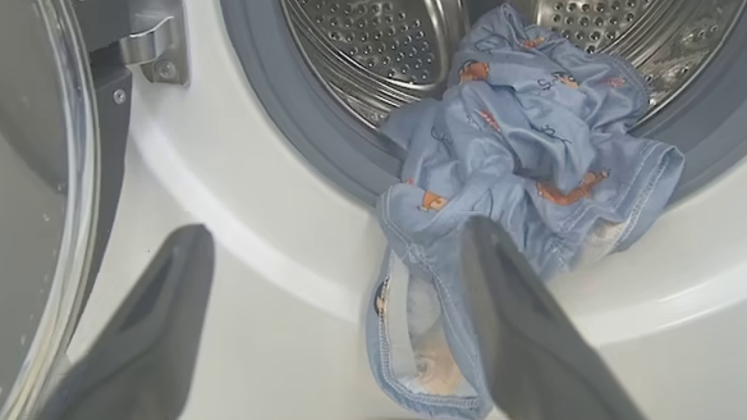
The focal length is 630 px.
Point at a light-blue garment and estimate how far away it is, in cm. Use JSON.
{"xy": [527, 156], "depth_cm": 38.2}
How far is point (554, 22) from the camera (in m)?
0.70
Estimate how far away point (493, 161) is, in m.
0.38
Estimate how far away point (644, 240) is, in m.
0.41
